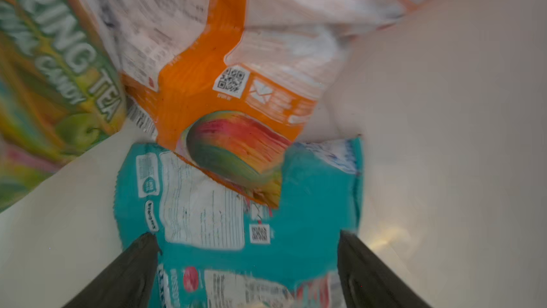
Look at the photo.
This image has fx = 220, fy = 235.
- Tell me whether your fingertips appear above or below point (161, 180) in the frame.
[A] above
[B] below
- [B] below
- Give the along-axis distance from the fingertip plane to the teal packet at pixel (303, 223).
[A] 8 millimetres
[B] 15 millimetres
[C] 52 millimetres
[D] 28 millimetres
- [D] 28 millimetres
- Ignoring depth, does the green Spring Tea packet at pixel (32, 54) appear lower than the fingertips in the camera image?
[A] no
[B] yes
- [A] no
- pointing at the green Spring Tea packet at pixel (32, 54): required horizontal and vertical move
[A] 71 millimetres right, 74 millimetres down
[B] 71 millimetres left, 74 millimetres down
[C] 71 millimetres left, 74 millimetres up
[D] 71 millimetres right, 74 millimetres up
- [C] 71 millimetres left, 74 millimetres up
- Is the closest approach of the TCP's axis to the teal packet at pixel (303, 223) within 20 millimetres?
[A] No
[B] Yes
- [A] No
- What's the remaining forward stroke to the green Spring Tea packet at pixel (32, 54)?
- 12 millimetres.
